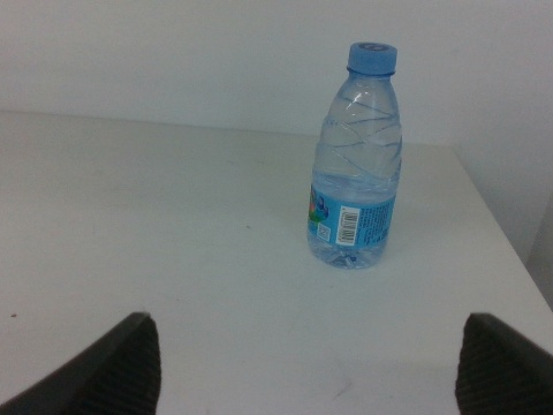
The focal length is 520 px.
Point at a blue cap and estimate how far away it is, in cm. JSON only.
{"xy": [371, 61], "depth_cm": 35.0}
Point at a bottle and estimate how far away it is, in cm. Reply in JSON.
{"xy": [356, 171], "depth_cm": 37.5}
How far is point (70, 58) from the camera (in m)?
0.60
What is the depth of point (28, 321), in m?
0.34
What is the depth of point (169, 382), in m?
0.31
